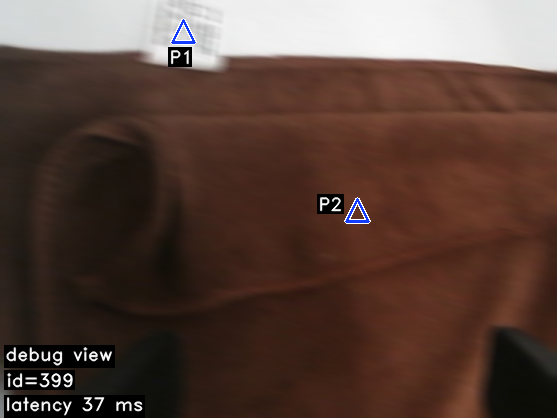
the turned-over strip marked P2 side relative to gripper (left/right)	right
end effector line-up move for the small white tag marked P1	5.3 centimeters left / 7.2 centimeters up
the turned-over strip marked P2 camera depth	22.1 centimeters
